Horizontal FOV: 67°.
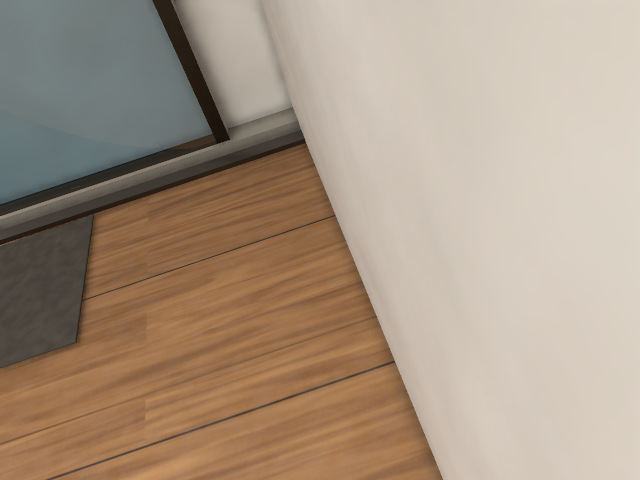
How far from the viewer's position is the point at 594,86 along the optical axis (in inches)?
5.35

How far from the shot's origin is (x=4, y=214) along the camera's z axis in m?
1.77

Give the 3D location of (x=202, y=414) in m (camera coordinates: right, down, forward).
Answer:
(-0.272, 0.403, 1.115)

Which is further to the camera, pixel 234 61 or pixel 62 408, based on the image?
pixel 234 61

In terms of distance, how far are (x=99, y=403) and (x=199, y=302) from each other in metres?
0.35

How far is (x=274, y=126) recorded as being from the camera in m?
1.77

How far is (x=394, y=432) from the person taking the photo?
994 mm

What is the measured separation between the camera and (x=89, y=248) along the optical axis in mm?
1599

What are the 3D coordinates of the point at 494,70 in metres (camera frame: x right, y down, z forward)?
(0.069, -0.067, 0.190)

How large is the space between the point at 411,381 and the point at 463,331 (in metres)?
0.55

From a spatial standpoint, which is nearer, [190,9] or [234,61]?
[190,9]

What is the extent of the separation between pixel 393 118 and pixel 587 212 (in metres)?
0.23

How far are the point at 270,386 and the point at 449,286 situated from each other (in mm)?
839

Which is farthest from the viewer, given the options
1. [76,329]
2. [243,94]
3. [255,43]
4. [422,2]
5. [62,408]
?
[243,94]

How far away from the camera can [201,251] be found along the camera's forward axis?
148.3cm

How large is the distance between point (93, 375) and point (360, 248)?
2.597ft

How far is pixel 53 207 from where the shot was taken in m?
1.77

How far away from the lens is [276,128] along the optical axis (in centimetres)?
177.0

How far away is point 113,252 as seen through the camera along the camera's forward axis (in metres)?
1.57

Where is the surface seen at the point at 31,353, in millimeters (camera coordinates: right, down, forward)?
(-800, 315, 1338)

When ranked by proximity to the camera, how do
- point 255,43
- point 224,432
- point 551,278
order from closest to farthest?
point 551,278
point 224,432
point 255,43

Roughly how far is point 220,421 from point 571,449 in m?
0.97

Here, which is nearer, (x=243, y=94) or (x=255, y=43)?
(x=255, y=43)
